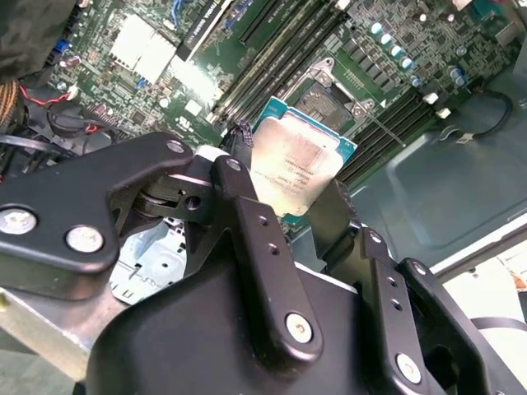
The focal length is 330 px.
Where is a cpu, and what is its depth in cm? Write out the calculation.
Position in the image: (304, 157)
Edges: (253, 142), (326, 185)
Size in pixels = sqrt((326 - 253)**2 + (185 - 142)**2) = 85 px
True size ~ 4.1 cm
Depth = focal length * true size / size in pixels = 330 * 4.1 / 85 = 15.9 cm
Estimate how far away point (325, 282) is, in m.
0.093
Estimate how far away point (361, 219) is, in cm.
32.4
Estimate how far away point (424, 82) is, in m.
0.293
